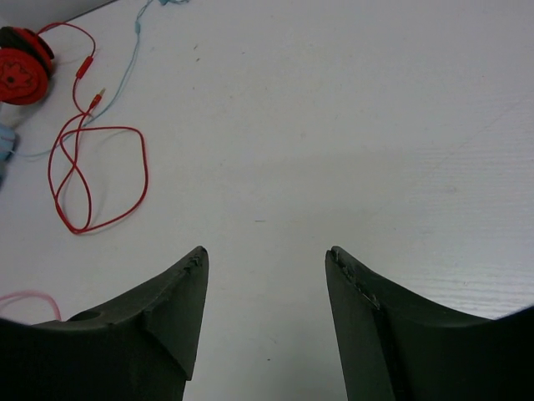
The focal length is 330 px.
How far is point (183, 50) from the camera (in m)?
0.44
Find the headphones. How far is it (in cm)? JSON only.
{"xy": [27, 56], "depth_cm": 54.5}
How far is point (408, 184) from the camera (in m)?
0.24
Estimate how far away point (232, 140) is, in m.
0.34
